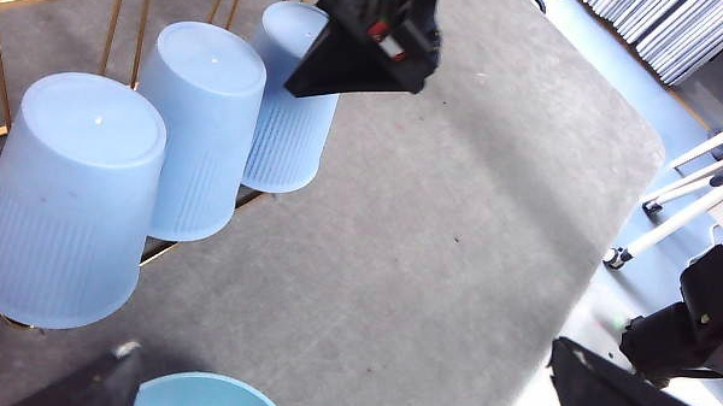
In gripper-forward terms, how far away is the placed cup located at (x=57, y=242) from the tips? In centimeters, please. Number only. 11.9
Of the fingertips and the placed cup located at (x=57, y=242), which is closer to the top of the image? the placed cup located at (x=57, y=242)
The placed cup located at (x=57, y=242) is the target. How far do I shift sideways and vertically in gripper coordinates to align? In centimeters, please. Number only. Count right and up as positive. [-12.8, -2.1]
